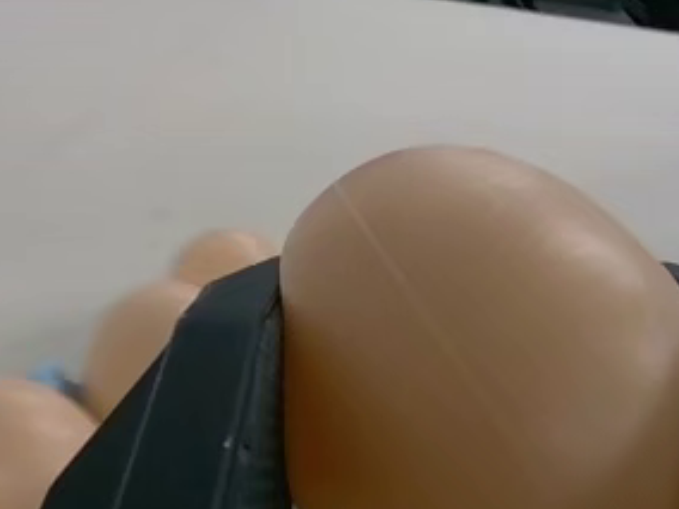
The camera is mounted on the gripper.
Where in the image do you see a held egg, and how far from the camera (in m)? -> (496, 393), 0.08 m
